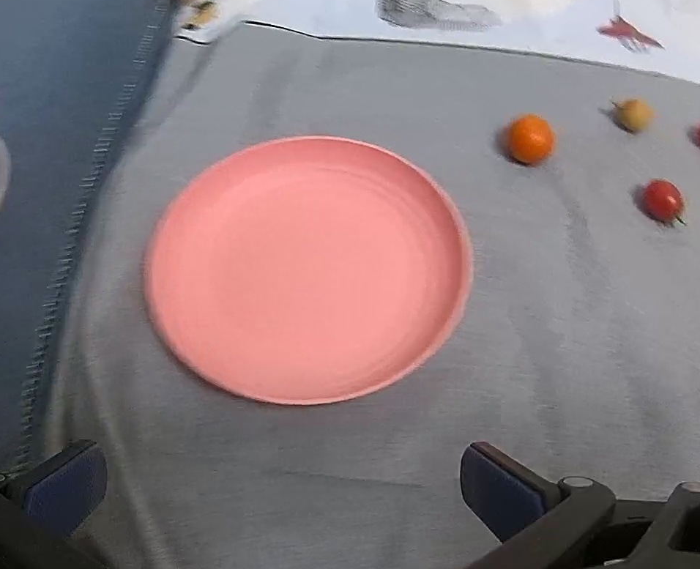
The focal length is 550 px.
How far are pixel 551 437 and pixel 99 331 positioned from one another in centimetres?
27.7

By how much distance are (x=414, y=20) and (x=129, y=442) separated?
1.524 ft

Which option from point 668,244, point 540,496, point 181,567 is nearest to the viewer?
point 540,496

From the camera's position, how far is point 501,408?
0.31 m

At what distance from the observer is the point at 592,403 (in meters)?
0.31

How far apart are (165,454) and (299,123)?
0.905 ft

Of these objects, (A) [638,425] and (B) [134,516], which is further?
(A) [638,425]

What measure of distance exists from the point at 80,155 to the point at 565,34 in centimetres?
47.4

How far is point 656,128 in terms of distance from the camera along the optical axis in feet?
1.41

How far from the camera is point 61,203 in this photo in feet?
1.05

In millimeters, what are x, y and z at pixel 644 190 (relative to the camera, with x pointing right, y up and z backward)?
(235, 76, -384)

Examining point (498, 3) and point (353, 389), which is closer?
point (353, 389)

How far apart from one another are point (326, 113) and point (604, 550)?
404mm

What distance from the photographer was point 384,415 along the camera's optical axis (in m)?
0.30

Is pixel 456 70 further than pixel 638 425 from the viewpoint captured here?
Yes

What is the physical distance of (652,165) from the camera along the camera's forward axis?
408mm

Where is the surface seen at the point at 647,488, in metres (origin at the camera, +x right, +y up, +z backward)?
(0.182, -0.118, -0.276)

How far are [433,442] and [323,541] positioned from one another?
8.2 centimetres

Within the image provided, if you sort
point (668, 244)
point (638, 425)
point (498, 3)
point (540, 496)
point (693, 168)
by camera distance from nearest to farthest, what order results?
point (540, 496)
point (638, 425)
point (668, 244)
point (693, 168)
point (498, 3)

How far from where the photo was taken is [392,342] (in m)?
0.32

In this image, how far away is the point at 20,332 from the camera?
0.886 ft

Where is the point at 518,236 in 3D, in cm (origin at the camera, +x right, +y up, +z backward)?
(12.0, 3.4, -37.2)

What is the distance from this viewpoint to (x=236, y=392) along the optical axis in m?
0.29
